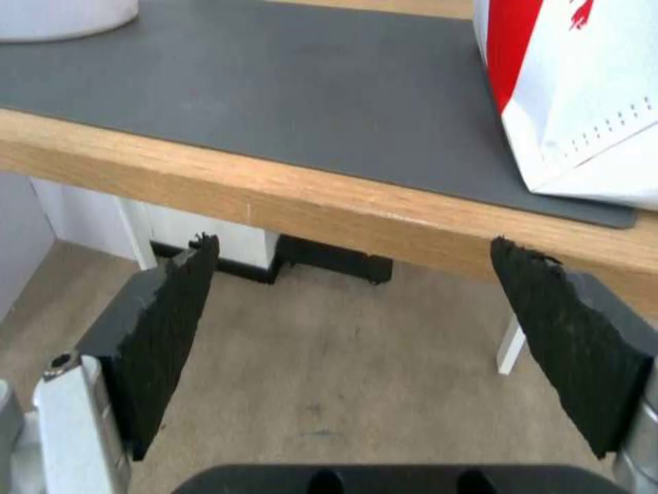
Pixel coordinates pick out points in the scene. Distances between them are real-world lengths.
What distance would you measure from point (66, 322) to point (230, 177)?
127.7 cm

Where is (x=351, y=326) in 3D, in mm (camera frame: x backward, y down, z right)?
(-1172, 194, 72)

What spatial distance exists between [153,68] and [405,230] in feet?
0.96

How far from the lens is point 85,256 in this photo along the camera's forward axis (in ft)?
4.42

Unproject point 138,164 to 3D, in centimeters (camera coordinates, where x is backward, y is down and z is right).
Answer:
(-22.0, -4.3, -12.7)

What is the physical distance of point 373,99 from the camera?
0.30m

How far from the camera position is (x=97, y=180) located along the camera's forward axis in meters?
0.23

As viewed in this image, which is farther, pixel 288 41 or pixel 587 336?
pixel 288 41

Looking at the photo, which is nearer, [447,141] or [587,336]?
[587,336]

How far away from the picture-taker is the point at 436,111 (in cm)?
27.9

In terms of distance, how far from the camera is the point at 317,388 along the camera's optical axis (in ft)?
3.37

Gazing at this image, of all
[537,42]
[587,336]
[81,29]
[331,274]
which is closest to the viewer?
[587,336]

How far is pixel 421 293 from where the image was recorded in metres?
1.26

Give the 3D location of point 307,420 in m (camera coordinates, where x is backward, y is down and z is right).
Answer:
(-0.967, 0.363, -0.067)

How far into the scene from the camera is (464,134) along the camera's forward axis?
248mm

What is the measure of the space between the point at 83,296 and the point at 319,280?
34.13 inches

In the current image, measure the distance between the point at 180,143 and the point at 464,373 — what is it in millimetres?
1051

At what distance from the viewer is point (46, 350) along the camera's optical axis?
1.07 metres

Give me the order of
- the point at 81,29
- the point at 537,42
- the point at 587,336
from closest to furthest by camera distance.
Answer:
the point at 587,336, the point at 537,42, the point at 81,29

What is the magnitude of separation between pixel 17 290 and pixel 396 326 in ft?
4.65

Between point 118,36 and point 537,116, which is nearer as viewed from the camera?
point 537,116

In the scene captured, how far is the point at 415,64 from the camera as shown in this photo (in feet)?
1.19

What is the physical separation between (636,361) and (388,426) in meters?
0.97
